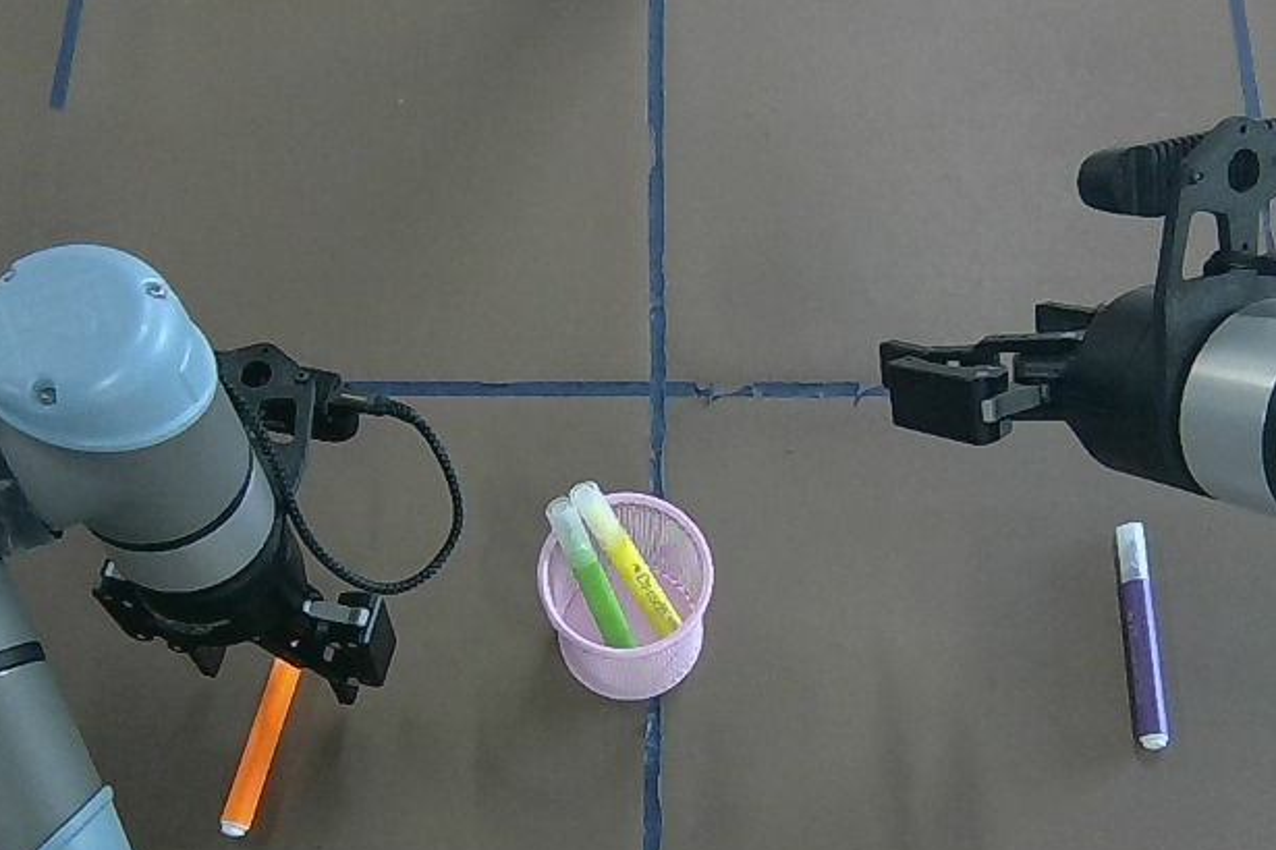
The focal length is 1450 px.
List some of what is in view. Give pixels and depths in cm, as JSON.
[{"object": "purple highlighter pen", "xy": [1144, 647], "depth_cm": 83.3}]
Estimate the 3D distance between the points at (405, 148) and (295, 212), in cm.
8.5
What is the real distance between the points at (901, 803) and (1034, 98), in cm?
49.2
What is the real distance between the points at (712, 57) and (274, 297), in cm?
33.6
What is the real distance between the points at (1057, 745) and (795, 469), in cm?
22.4
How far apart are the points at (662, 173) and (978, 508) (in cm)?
30.4
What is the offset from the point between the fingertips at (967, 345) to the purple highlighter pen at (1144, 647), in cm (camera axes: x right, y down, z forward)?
13.0, 15.1, 15.2
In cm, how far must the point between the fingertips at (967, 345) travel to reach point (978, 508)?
20.7
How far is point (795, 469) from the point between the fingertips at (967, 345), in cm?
22.0
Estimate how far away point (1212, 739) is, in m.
0.824
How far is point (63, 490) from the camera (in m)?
0.532
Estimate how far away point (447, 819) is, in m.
0.803
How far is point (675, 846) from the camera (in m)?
0.796
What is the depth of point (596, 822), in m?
0.798
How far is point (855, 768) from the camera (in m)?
0.814
